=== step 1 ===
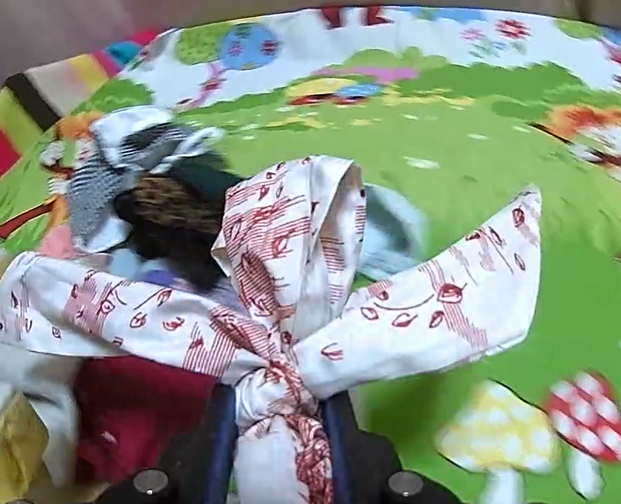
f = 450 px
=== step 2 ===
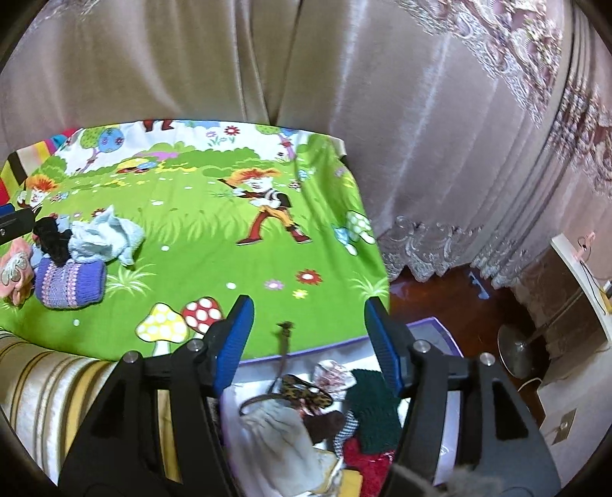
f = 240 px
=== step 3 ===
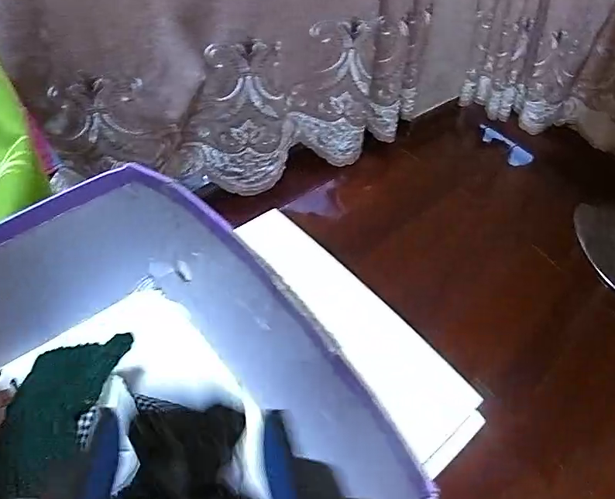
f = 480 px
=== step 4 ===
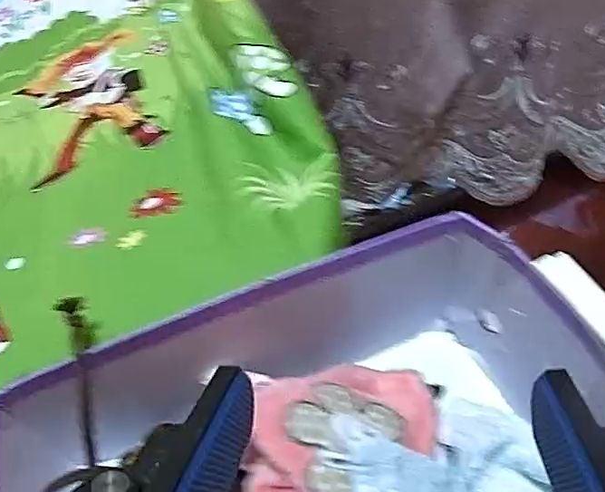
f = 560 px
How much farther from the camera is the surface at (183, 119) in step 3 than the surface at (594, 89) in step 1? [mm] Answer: 405 millimetres
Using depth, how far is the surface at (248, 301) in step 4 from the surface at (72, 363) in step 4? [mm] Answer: ~102 millimetres
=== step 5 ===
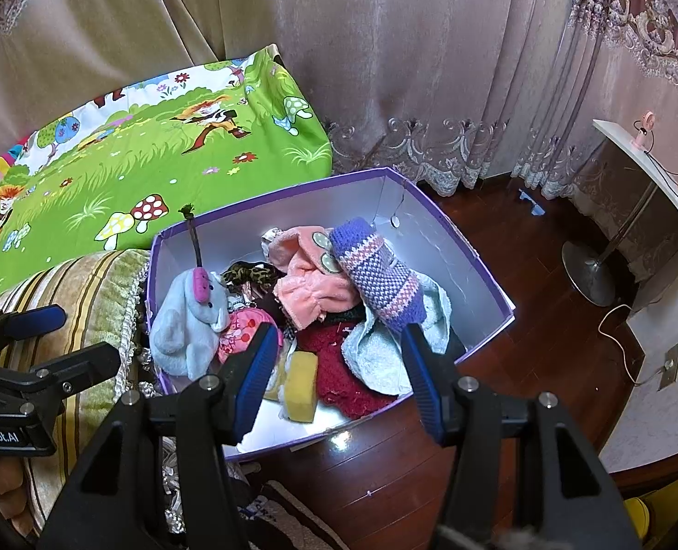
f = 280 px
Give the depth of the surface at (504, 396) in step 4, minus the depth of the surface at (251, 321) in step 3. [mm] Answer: 93 millimetres
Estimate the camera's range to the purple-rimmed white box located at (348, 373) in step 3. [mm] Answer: ~191 millimetres
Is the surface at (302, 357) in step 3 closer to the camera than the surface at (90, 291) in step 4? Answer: Yep
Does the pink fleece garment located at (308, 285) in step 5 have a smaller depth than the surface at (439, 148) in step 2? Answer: Yep
